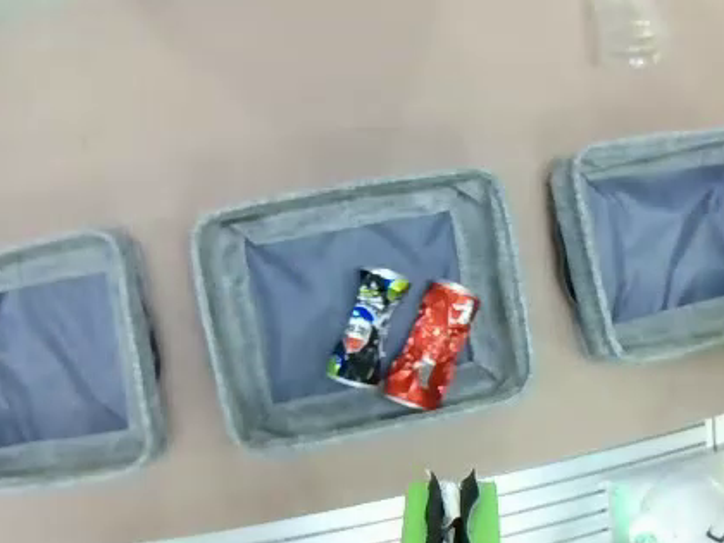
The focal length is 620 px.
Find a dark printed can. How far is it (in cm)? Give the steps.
Location: (357, 355)
Opposite edges: (350, 385), (385, 270)
Size in the image = √((385 - 350)² + (385 - 270)²) = 120 px
True size ≈ 11.1 cm
Distance from the camera = focal length × true size / size in the image = 620 × 11.1 / 120 = 57.4 cm
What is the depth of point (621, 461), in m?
0.838
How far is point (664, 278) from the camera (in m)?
0.663
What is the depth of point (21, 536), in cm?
57.7
